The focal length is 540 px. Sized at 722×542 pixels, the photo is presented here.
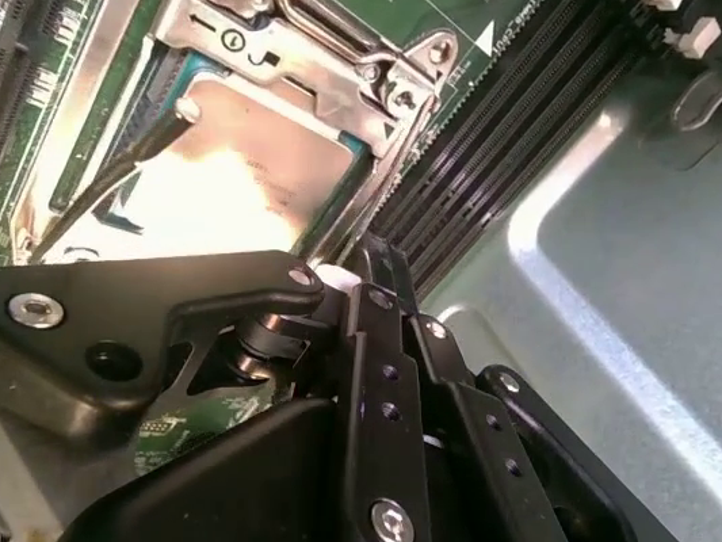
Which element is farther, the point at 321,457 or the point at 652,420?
the point at 652,420

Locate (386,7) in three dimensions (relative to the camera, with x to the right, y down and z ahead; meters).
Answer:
(0.005, -0.056, 0.114)

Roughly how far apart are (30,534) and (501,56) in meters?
0.134

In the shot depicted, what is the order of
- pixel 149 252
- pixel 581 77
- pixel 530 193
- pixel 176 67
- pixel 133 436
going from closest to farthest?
pixel 133 436 < pixel 176 67 < pixel 149 252 < pixel 581 77 < pixel 530 193

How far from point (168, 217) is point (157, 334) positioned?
51mm

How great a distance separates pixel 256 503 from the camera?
0.211 ft

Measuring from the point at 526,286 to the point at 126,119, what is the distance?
12.2 centimetres

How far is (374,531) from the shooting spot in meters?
0.060

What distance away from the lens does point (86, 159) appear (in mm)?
109

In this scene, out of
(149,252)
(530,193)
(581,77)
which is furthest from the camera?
(530,193)

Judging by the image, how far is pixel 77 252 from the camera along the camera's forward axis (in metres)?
0.118

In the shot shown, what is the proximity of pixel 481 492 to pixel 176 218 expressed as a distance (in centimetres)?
8.6

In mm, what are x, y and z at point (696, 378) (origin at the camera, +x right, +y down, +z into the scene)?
(83, 27, 132)

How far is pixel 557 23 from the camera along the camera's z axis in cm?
13.1

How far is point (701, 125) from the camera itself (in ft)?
0.466

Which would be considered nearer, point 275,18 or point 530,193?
point 275,18

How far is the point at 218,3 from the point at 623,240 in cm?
12.2

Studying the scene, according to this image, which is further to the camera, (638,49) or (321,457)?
(638,49)

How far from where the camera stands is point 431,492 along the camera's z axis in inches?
3.03

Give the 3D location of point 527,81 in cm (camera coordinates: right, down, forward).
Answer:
(4.4, -4.9, 14.1)

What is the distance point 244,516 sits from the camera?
0.062 metres

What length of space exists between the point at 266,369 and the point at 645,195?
0.117 meters

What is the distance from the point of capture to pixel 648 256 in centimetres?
14.8
